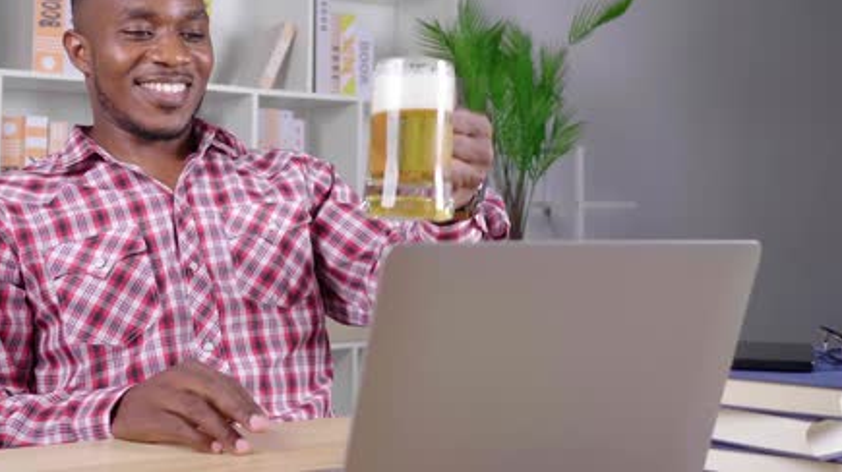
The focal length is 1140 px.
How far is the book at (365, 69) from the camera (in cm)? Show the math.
Endpoints: (366, 30), (366, 100)
Real size ≈ 21.4 cm
Size in the image = 100 - 30 = 70 px
Depth = focal length * real size / size in the image = 1140 * 21.4 / 70 = 348.5 cm
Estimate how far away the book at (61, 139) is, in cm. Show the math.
Endpoints: (60, 120), (60, 151)
Real size ≈ 8.1 cm
Size in the image = 151 - 120 = 31 px
Depth = focal length * real size / size in the image = 1140 * 8.1 / 31 = 297.9 cm
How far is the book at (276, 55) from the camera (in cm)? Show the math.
Endpoints: (291, 22), (264, 89)
Real size ≈ 20.9 cm
Size in the image = sqrt((291 - 264)^2 + (89 - 22)^2) = 72 px
Depth = focal length * real size / size in the image = 1140 * 20.9 / 72 = 330.9 cm
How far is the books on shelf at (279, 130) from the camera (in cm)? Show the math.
Endpoints: (258, 130), (306, 130)
Real size ≈ 13.9 cm
Size in the image = 306 - 258 = 48 px
Depth = focal length * real size / size in the image = 1140 * 13.9 / 48 = 330.1 cm
